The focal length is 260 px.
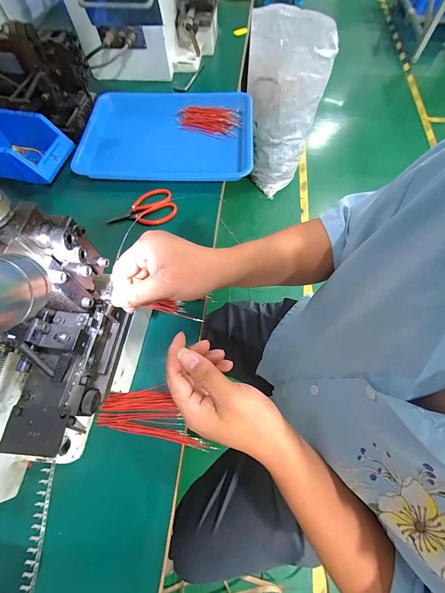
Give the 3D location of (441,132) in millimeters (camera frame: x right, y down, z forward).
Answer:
(1330, -994, 1595)

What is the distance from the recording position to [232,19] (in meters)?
0.779

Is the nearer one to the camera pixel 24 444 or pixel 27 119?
pixel 24 444

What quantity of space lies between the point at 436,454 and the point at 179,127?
2.051 ft

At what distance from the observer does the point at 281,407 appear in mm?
394

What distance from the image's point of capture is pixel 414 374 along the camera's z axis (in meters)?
0.213

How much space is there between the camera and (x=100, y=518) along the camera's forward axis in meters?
0.287

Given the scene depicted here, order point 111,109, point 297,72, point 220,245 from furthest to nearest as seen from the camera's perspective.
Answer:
point 220,245
point 297,72
point 111,109

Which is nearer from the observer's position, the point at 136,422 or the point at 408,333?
the point at 408,333

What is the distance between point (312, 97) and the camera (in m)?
1.069

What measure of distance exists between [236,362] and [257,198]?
1.108 meters

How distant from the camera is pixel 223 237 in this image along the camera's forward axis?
132.6 cm

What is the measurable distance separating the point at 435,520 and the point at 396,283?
17.9cm

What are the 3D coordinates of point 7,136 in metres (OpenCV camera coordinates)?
(-0.410, -0.304, 0.501)

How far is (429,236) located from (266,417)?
0.201 m

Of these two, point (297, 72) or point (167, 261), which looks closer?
point (167, 261)

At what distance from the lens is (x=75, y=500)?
289 millimetres

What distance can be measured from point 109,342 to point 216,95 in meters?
0.550

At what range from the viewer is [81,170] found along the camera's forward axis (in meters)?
0.471

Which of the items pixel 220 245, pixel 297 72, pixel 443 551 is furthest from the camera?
pixel 220 245

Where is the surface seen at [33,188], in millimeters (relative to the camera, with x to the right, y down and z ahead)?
(-342, -196, 476)

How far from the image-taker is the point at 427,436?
169 mm

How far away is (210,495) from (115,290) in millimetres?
448
